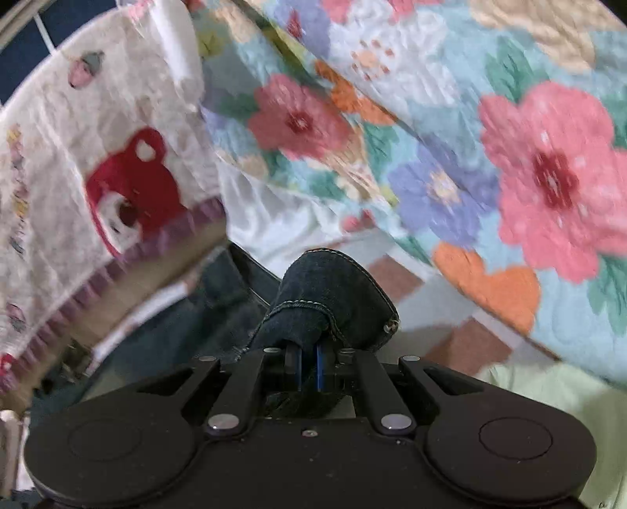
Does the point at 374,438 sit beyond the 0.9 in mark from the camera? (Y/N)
Y
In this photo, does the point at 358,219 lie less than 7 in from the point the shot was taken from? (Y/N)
N
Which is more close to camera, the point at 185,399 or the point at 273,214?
Closer: the point at 185,399
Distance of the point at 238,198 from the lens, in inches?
19.0 in or so.
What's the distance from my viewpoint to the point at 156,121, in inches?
The depth is 16.0 in.
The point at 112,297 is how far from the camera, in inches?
Looks like 20.4 in.
